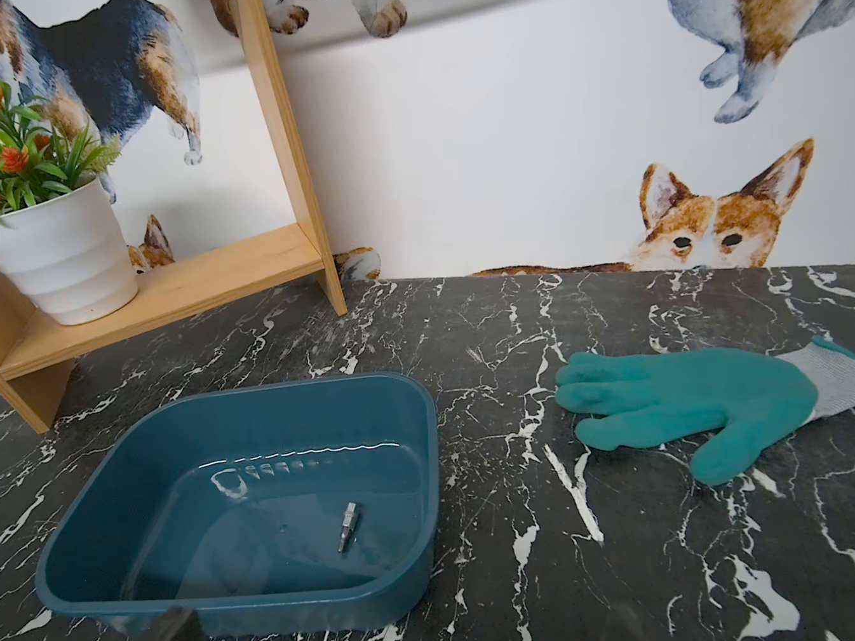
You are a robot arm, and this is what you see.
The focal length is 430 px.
- If I add a logo on one half, which half keeps it off the part of the dark teal plastic storage box at (204, 516), left or right?
= right
- Suppose the picture is rotated 180 degrees. Which side of the gripper would the glove at (661, 398) then be on, left or right?
= left
